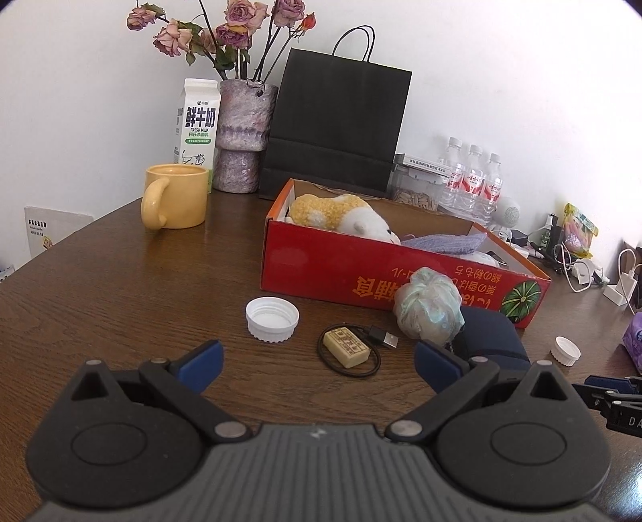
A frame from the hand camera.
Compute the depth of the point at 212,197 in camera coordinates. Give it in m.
Maybe 0.557 metres.
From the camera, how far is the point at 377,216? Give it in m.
Somewhere near 0.331 metres.
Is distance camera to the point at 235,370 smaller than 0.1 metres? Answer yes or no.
no
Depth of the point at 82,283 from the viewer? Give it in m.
0.224 metres from the camera.
